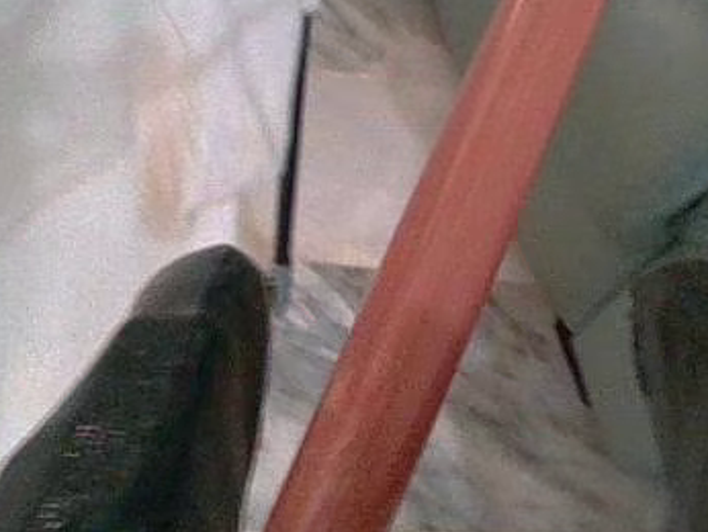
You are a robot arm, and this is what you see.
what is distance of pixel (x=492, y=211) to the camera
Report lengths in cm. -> Roughly 10.3 centimetres from the viewpoint.
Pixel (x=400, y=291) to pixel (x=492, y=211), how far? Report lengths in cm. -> Around 1.6 centimetres, point to point.
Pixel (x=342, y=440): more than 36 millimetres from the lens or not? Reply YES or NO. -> YES.
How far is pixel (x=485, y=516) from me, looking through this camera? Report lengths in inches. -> It's roughly 31.8 inches from the lens.
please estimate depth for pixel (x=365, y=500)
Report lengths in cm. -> 8.7 centimetres from the camera.
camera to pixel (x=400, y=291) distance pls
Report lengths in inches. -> Somewhere near 3.9 inches.
